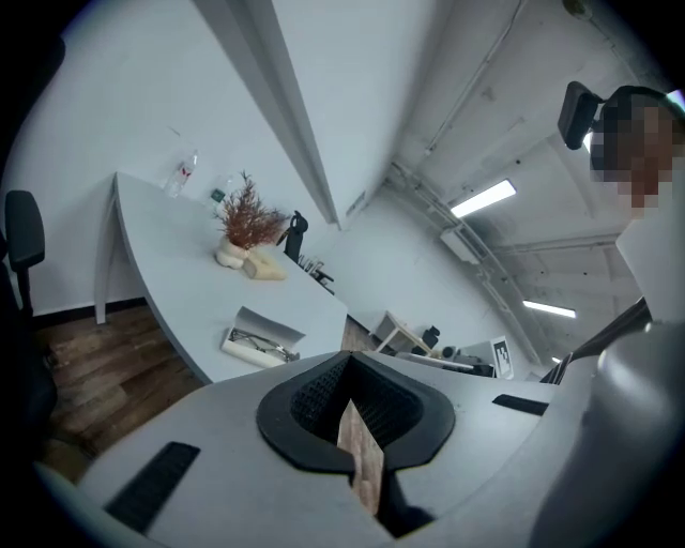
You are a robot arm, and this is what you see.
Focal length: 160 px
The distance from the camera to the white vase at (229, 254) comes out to 17.1 in.
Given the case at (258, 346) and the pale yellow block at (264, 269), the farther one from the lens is the pale yellow block.
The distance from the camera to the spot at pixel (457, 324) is 139.2 in.
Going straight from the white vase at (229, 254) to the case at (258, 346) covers 12.2 in.
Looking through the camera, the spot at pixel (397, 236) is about 138.8 in away.
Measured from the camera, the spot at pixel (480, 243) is 104.6 in away.
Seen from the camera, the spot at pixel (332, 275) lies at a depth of 142.8 in.
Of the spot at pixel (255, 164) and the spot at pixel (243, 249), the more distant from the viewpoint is the spot at pixel (255, 164).
